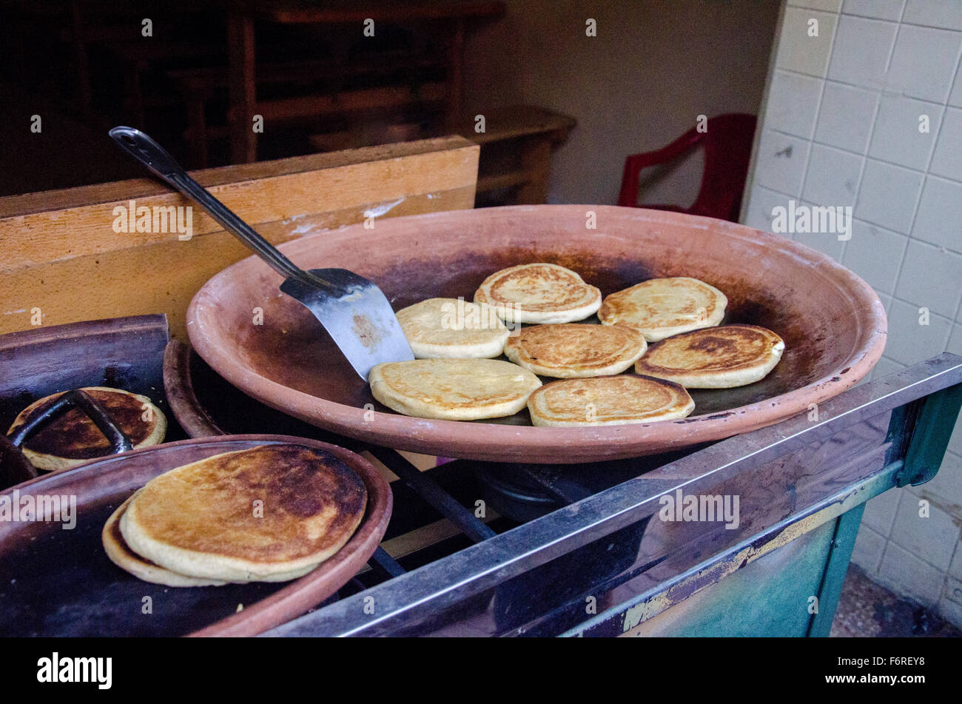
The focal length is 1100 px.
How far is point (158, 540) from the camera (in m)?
0.681
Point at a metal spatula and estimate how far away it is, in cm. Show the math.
Position in the image: (311, 286)
Opposite edges: (115, 127), (413, 357)
Apparent size = √((413 - 115)² + (357 - 127)²) = 376 px
Physical size ≈ 31.6 cm
Depth = focal length × physical size / apparent size = 1100 × 31.6 / 376 = 92.4 cm
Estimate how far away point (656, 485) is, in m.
0.736
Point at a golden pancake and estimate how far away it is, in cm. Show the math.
Position in the image: (247, 514)
Opposite edges: (120, 531), (366, 498)
Apparent size = √((366 - 120)² + (531 - 498)²) = 248 px
Physical size ≈ 15.9 cm
Depth = focal length × physical size / apparent size = 1100 × 15.9 / 248 = 70.5 cm
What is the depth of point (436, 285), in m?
1.073
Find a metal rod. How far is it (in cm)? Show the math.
Position in the image: (434, 494)
Opposite edges: (371, 446), (488, 537)
Apparent size = √((488 - 371)² + (537 - 446)²) = 148 px
Physical size ≈ 10.8 cm
Depth = focal length × physical size / apparent size = 1100 × 10.8 / 148 = 80.3 cm
